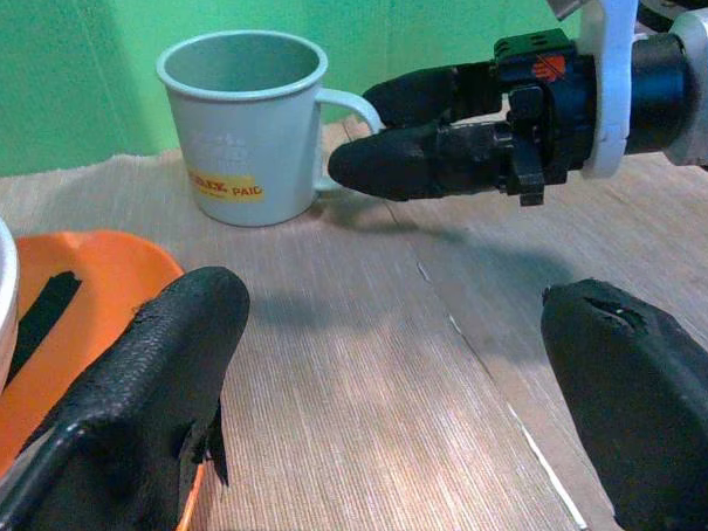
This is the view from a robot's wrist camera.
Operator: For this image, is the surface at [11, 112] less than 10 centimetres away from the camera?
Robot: nope
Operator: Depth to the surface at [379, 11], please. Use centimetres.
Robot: 29.9 centimetres
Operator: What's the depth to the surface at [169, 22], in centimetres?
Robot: 26.5 centimetres
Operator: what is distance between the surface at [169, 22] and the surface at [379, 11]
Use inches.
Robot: 5.0 inches
